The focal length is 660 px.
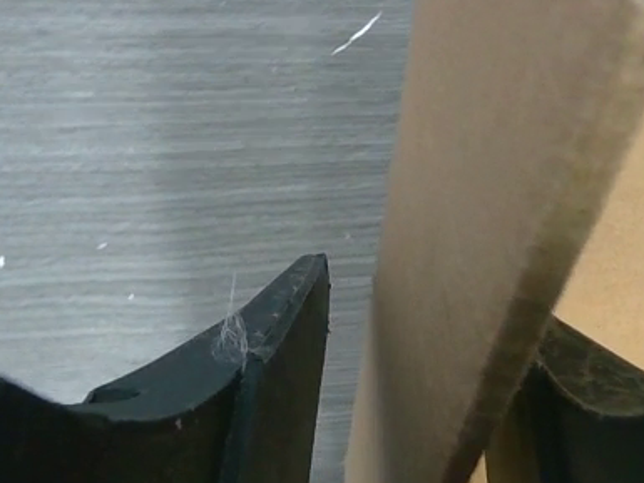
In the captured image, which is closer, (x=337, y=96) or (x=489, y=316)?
(x=489, y=316)

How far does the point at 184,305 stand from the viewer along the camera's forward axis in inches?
10.21

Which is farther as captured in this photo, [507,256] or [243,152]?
[243,152]

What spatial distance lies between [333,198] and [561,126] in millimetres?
191

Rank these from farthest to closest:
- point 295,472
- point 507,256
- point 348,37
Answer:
1. point 348,37
2. point 295,472
3. point 507,256

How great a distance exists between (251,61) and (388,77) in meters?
0.054

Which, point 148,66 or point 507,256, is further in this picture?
point 148,66

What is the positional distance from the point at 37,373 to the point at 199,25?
0.144m

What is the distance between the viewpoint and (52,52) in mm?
257

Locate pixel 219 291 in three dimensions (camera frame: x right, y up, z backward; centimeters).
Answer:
(-3.8, -1.9, -25.9)

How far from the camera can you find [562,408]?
0.213ft

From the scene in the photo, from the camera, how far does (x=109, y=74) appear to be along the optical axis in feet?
0.843

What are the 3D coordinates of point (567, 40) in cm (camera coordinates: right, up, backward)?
(2.6, 2.1, -6.6)

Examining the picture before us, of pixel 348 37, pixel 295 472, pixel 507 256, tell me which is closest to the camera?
pixel 507 256

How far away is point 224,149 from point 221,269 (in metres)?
0.046

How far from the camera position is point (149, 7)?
25.6 cm

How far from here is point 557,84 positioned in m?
0.068

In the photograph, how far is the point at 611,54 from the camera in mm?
58

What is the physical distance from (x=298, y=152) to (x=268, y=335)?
164 mm

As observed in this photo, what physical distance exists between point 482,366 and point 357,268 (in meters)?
0.169

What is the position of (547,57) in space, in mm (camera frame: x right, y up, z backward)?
(25, 21, -70)

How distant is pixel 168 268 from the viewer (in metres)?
0.259

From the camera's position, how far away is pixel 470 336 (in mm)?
94
